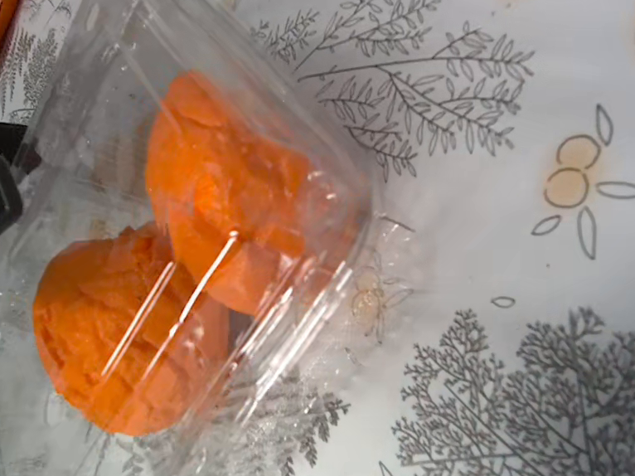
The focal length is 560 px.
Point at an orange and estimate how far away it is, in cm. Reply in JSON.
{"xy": [130, 341], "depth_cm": 16.9}
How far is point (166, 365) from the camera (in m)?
0.169
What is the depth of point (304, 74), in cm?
20.1
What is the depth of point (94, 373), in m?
0.171
